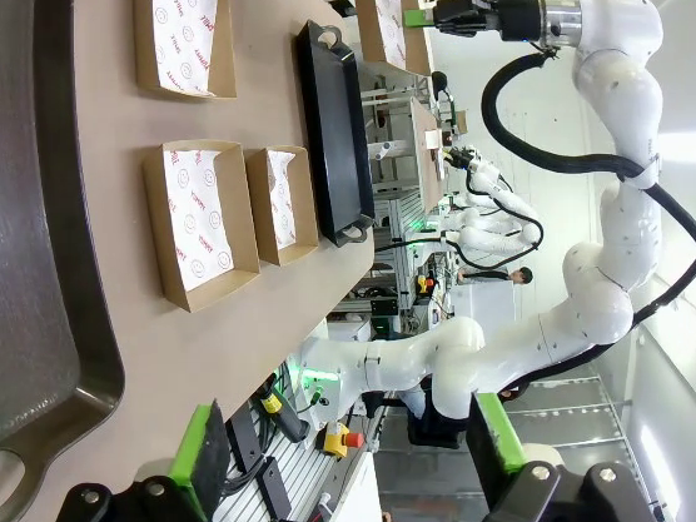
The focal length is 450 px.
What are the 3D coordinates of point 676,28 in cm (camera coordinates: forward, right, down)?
(224.2, 227.1, -161.7)

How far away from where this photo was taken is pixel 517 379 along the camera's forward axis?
823 mm

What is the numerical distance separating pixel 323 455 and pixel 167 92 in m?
0.938

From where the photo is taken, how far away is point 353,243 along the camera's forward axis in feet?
3.017

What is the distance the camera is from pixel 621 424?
3.856 m

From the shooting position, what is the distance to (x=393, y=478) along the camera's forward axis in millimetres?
3830

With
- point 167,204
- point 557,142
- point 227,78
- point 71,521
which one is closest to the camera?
point 71,521

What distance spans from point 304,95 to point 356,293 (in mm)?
2053

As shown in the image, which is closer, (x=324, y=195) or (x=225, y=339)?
(x=225, y=339)

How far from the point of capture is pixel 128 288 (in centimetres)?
33.2

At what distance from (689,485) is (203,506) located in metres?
3.607

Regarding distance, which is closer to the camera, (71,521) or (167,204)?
(71,521)

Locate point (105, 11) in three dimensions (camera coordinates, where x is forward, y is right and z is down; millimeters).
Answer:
(298, -202, -206)

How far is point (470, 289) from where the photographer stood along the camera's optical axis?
2.821 meters

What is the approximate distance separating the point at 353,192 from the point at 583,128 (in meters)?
4.104

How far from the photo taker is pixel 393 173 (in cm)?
313.3

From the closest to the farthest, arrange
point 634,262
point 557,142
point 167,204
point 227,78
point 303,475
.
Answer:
point 167,204 < point 227,78 < point 634,262 < point 303,475 < point 557,142

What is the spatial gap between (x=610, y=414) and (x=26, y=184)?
5095 millimetres

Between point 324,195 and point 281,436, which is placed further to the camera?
point 281,436

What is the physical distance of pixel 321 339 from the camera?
1.027 meters

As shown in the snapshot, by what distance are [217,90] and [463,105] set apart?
14.002 ft

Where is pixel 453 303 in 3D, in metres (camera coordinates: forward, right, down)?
(2.898, 0.690, 0.278)

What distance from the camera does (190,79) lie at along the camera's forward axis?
1.369 feet
